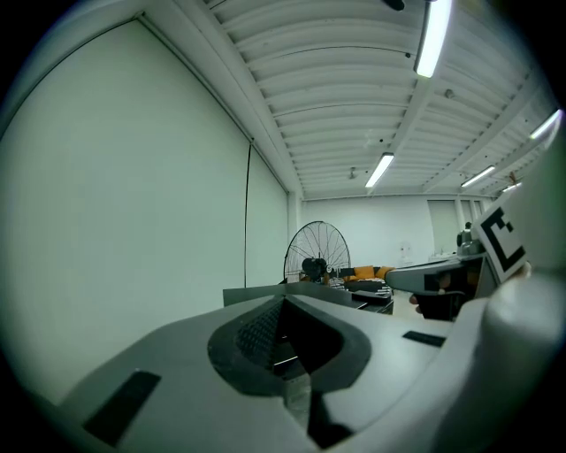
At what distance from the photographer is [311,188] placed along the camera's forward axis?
3.632 m

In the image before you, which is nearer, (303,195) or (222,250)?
(222,250)

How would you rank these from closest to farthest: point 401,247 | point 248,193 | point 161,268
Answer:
point 161,268, point 248,193, point 401,247

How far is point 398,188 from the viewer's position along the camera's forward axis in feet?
10.245

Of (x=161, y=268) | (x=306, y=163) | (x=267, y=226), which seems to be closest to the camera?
(x=161, y=268)

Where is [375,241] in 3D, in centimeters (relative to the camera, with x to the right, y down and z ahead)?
(257.2, 38.0, 324.1)

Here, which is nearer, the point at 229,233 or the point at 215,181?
the point at 215,181

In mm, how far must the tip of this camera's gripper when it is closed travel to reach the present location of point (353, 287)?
3415

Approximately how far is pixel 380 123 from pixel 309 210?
110.09 inches

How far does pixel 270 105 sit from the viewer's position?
53.23 inches

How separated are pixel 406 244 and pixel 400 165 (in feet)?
7.084

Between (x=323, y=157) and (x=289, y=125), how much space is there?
97.2 centimetres

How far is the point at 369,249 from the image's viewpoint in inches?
128.43

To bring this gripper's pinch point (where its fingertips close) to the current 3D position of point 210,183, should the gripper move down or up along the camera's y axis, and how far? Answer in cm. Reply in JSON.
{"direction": "up", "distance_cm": 39.6}

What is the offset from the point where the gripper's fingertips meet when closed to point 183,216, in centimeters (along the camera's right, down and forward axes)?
(-60.4, -12.5, 59.5)

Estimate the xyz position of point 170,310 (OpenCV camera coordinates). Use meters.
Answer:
(-0.614, 0.457, 0.538)

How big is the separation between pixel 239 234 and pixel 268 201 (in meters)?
0.921

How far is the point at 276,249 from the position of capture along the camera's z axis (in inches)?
86.71

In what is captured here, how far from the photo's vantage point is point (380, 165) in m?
1.830

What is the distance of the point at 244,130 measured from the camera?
1.356m

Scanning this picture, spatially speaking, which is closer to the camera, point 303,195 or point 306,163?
point 306,163

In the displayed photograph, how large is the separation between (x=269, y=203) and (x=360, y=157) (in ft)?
6.557

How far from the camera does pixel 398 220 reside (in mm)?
3124

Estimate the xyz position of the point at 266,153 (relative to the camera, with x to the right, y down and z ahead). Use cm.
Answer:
(-23.2, -114.1, 188.1)

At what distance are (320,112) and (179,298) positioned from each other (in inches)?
93.49

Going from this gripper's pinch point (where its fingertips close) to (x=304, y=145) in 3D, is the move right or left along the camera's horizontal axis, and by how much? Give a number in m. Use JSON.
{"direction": "right", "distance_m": 0.383}

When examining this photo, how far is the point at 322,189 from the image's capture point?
3731 mm
